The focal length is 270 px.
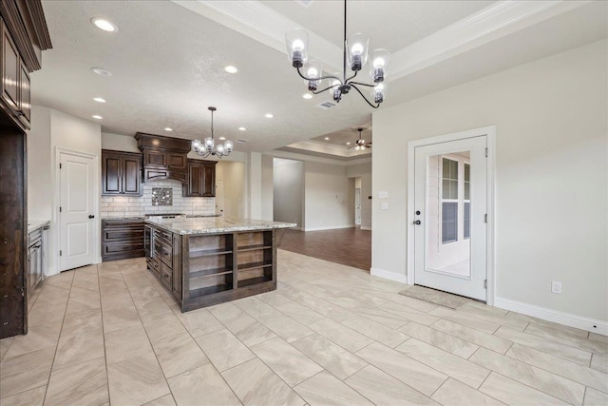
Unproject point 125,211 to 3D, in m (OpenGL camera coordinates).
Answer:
(-4.17, -0.20, -6.35)

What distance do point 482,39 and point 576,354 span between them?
9.53ft

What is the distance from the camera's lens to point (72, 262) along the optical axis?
16.1ft

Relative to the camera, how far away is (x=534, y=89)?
2945 mm

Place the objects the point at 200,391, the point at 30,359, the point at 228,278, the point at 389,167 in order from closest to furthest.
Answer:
the point at 200,391, the point at 30,359, the point at 228,278, the point at 389,167

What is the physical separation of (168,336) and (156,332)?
0.17 m

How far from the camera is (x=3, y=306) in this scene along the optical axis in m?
2.44

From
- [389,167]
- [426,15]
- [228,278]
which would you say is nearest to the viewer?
[426,15]

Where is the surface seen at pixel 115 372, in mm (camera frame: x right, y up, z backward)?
(-1368, -1227, -1968)

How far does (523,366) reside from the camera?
6.72ft

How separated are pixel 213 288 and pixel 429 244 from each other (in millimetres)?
3023

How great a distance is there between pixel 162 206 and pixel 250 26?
5.63 meters

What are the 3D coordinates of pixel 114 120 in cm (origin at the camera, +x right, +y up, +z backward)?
(-359, 156, -513)

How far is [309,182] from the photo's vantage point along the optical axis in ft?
36.1

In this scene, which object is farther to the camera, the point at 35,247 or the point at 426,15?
the point at 35,247

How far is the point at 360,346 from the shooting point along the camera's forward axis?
231 centimetres

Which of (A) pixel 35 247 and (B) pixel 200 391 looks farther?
(A) pixel 35 247

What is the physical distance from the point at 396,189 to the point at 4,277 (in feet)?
15.2

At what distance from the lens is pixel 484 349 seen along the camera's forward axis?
7.48 feet

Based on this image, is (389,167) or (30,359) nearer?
(30,359)

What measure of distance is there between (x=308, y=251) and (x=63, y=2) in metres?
5.74

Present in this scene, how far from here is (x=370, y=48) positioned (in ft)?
10.6

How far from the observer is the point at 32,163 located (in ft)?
14.4
